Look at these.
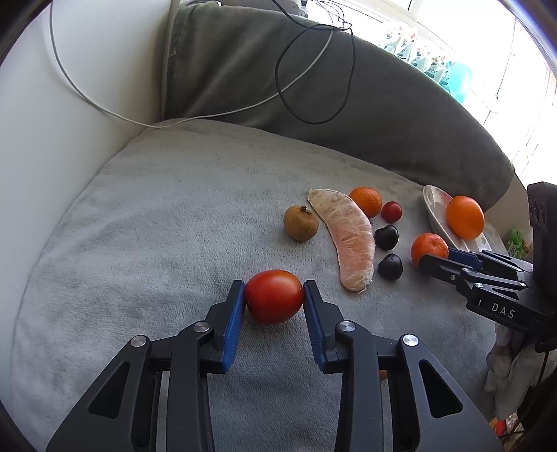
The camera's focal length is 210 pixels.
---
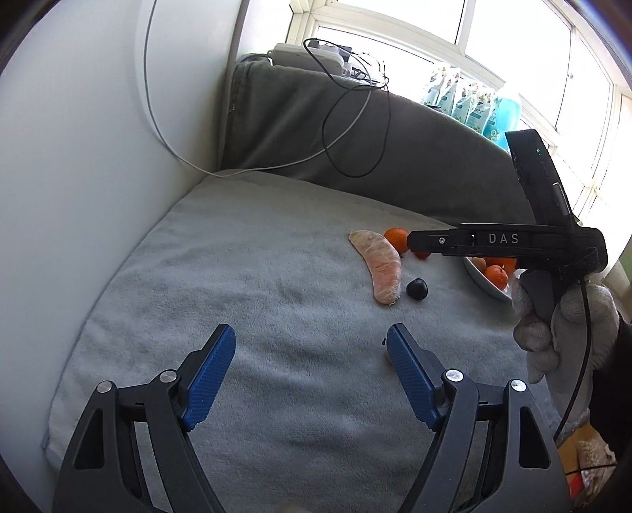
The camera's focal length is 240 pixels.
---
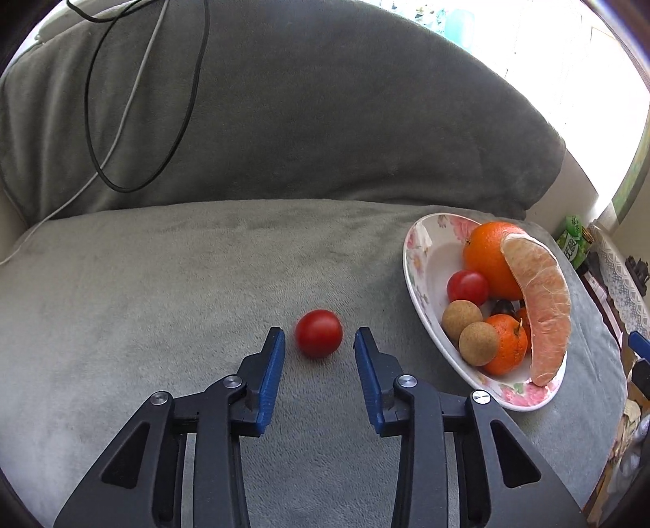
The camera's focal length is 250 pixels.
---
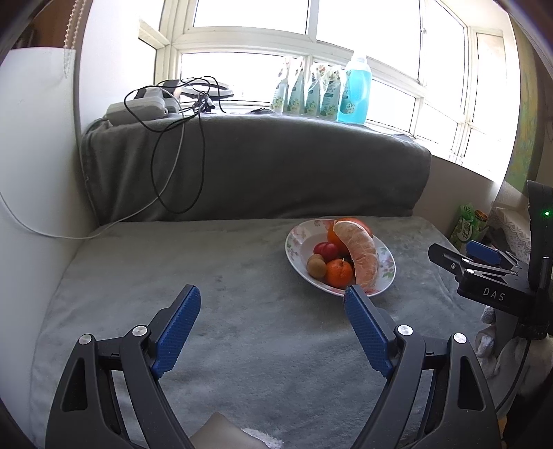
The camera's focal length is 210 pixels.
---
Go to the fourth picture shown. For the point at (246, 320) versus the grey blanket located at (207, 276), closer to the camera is the point at (246, 320).
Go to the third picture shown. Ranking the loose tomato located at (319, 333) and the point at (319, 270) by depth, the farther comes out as the point at (319, 270).
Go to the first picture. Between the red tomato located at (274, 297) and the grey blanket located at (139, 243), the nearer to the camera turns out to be the red tomato.
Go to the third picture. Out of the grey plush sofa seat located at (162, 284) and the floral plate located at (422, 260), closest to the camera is the grey plush sofa seat.
